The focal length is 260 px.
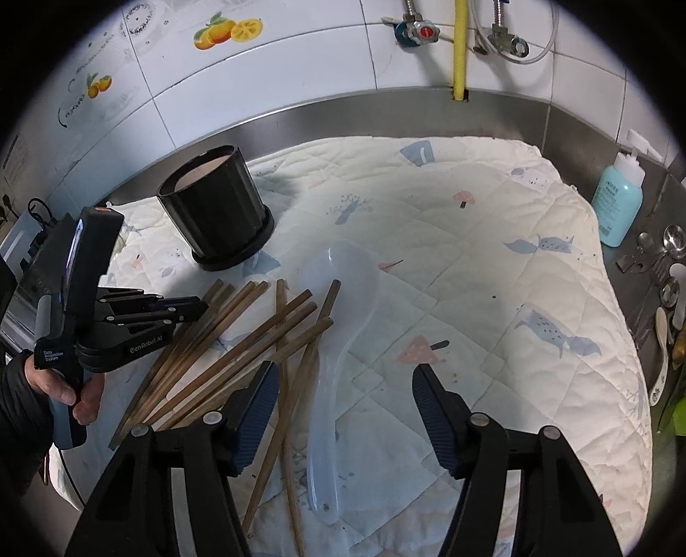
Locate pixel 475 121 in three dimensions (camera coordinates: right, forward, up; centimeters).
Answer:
(20.1, 30.3, 26.8)

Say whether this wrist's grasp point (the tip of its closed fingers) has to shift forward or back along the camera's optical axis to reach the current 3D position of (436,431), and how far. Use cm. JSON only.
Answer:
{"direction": "back", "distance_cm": 4.1}

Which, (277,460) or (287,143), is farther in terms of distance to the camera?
(287,143)

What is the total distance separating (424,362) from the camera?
0.18 metres

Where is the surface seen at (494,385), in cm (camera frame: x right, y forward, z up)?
(10.5, 15.5, -6.3)

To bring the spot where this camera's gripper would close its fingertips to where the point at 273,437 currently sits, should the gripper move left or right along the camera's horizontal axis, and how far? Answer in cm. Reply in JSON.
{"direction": "left", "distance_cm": 5.0}

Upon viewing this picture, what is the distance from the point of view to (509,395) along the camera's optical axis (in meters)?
0.15

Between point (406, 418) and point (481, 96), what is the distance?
426mm

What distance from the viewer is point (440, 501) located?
0.390 ft

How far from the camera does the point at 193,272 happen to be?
0.939 ft

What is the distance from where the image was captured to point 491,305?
0.19m

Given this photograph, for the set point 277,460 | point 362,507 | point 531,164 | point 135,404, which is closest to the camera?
point 362,507

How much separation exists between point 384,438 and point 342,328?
0.296ft

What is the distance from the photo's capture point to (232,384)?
0.19 meters

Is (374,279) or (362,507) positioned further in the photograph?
(374,279)

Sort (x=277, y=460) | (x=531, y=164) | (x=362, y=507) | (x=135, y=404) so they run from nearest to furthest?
(x=362, y=507) → (x=277, y=460) → (x=135, y=404) → (x=531, y=164)

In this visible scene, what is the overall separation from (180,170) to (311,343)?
0.26 m

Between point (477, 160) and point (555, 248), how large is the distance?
179 mm

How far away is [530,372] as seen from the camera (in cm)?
15.3

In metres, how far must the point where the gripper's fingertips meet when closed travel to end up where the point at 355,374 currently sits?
0.06

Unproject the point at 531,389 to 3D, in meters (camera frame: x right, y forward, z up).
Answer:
(0.134, 0.146, -0.068)

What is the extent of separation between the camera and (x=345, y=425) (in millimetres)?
162

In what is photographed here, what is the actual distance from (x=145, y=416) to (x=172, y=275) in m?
0.19

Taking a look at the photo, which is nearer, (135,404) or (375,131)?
(135,404)

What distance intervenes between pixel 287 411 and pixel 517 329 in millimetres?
185

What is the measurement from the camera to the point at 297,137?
0.32 meters

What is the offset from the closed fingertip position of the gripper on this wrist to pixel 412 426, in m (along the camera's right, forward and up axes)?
(0.044, 0.024, -0.049)
